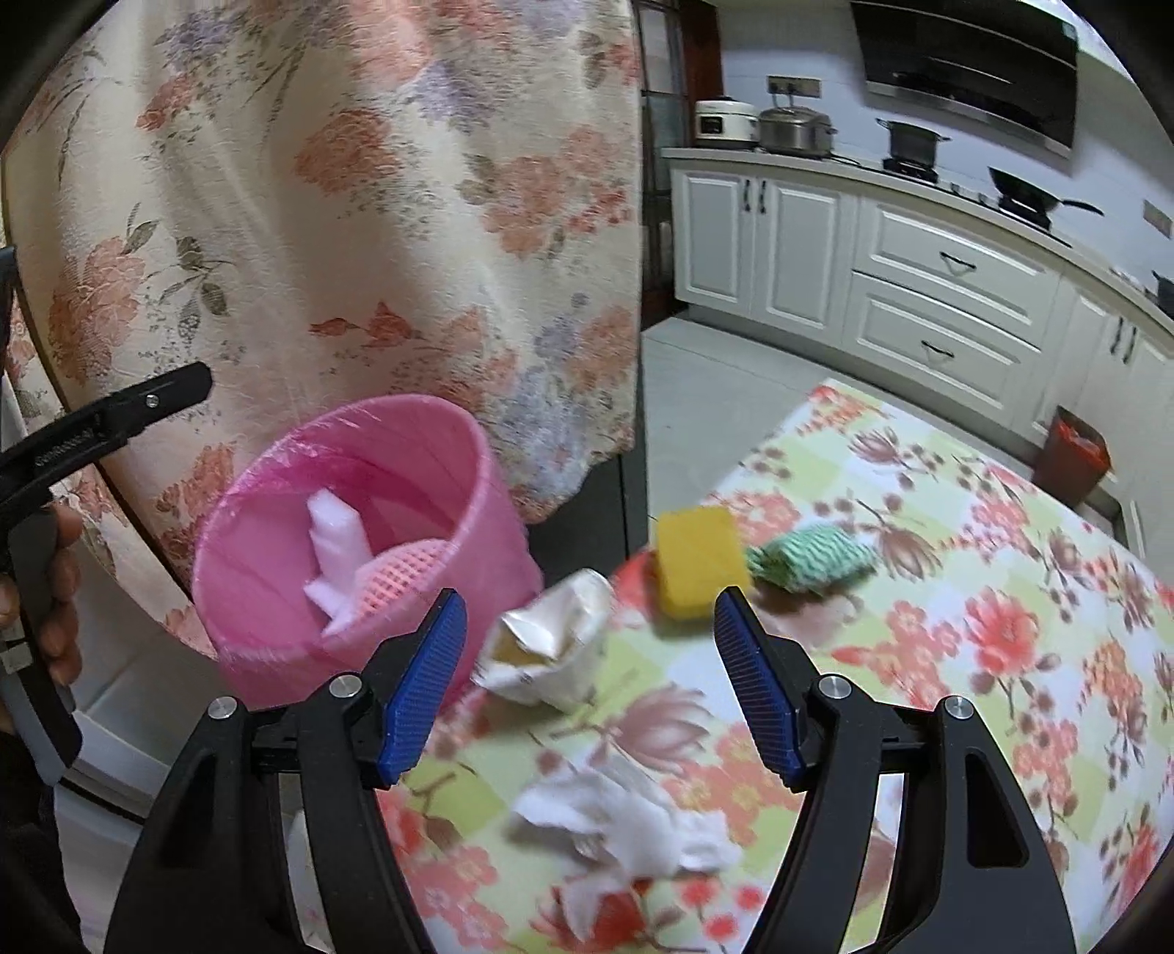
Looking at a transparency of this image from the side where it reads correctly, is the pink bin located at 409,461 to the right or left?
Left
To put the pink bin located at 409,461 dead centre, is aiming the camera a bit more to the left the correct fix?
Yes
